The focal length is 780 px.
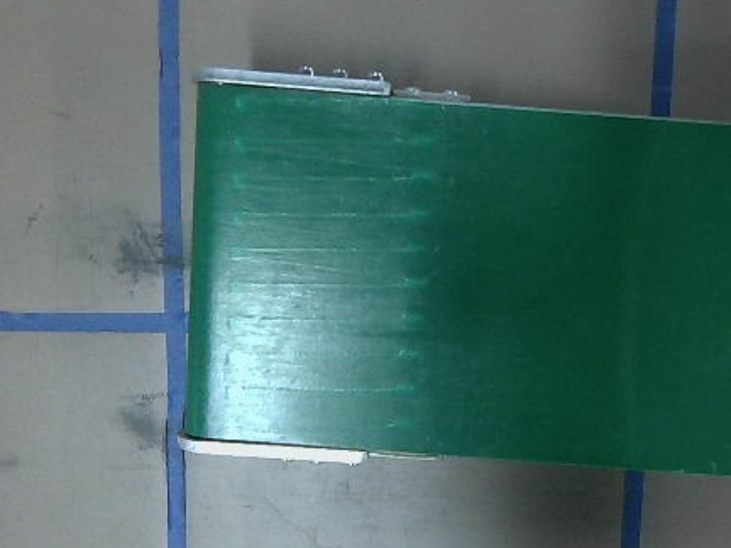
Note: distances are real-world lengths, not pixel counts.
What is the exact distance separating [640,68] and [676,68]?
1.8 cm

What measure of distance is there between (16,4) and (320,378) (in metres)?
0.242

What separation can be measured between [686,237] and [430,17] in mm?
165

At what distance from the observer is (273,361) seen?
1.105ft

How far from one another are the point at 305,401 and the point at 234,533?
126 millimetres

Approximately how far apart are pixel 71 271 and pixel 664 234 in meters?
0.290

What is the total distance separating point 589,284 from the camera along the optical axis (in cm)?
32.6

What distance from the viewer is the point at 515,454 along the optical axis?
328 mm

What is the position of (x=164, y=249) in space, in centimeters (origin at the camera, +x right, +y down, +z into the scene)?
(-10.1, -1.2, 40.9)

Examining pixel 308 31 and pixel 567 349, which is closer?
pixel 567 349

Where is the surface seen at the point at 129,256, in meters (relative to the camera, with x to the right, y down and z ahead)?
(-0.119, -0.009, 0.411)

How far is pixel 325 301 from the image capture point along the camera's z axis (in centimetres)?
33.5

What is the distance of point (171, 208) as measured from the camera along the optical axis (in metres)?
0.407

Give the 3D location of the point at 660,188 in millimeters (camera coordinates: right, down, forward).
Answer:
(124, -36, 321)

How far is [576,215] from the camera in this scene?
325 mm

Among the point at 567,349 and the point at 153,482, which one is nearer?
the point at 567,349

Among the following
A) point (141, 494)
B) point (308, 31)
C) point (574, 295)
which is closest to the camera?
point (574, 295)

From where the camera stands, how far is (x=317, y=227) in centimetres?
33.3

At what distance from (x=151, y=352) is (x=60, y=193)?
9.1 centimetres

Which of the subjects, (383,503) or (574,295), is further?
(383,503)

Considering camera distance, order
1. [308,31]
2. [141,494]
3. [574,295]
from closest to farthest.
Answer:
[574,295] < [308,31] < [141,494]

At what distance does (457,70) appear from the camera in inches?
15.39

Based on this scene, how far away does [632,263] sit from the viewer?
0.324 meters
